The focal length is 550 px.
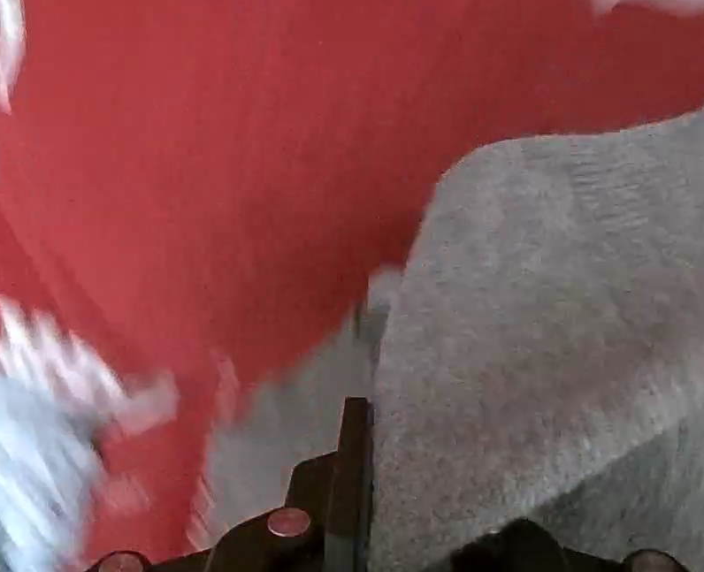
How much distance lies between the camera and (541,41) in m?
0.17

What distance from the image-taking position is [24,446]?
72.4 centimetres

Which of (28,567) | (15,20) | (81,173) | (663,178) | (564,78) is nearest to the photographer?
(663,178)

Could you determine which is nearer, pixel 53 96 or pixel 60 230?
pixel 53 96

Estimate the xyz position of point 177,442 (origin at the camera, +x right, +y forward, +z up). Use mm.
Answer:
(-210, 611, -187)

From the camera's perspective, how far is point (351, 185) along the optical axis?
26.4 cm

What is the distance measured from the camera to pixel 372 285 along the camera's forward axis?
338 mm

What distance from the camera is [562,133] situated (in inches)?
8.13

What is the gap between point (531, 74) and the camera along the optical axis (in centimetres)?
18.8

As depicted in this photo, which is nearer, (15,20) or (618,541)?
(618,541)

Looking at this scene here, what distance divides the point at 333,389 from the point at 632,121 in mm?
254

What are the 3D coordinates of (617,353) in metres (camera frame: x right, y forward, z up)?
(0.052, 0.098, -0.014)

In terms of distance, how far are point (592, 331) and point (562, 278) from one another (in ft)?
0.05

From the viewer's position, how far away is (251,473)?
40.1 cm

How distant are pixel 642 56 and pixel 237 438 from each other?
399 millimetres

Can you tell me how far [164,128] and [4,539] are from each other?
875mm

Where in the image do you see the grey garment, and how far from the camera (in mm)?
(660, 338), 94 mm

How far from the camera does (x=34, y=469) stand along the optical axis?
717 millimetres
